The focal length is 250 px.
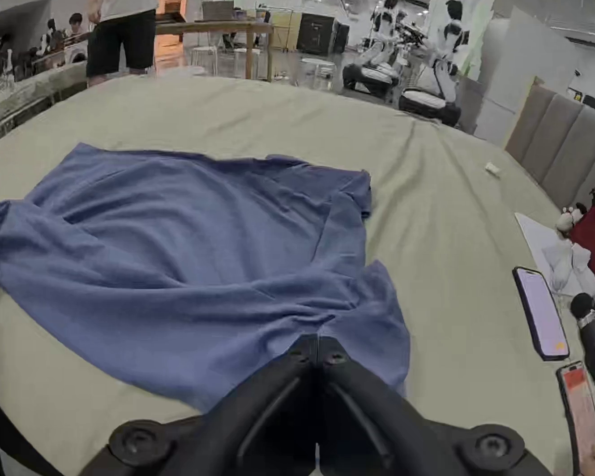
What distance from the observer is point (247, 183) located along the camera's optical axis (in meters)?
0.363

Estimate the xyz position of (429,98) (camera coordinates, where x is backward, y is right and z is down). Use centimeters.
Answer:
(-223.8, 140.4, -151.3)

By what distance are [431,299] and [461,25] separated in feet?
9.802

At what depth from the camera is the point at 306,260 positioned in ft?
0.920

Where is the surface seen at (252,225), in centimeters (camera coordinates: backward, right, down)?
(-30.5, -5.4, -1.5)

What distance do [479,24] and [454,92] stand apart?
3.897 ft

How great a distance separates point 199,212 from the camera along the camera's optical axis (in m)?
0.313

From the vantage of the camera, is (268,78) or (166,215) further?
(268,78)

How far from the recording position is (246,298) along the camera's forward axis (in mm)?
227

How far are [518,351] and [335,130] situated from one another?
573 millimetres

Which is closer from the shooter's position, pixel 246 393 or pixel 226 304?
pixel 246 393

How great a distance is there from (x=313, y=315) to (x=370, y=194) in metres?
0.226

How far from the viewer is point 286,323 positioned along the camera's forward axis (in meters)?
0.216

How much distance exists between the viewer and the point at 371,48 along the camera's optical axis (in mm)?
2743

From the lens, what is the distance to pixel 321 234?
0.306 meters

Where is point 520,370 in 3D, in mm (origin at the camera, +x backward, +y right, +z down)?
(-189, 248, 159)

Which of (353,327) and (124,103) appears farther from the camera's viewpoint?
(124,103)

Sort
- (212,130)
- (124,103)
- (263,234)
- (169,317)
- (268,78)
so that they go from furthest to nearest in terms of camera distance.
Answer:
(268,78) > (124,103) > (212,130) > (263,234) > (169,317)

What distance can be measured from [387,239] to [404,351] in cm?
15.9

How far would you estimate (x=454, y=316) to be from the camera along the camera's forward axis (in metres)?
0.243

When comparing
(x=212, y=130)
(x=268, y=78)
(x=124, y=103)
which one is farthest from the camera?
(x=268, y=78)

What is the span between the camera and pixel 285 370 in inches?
3.00

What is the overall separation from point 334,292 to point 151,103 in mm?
771
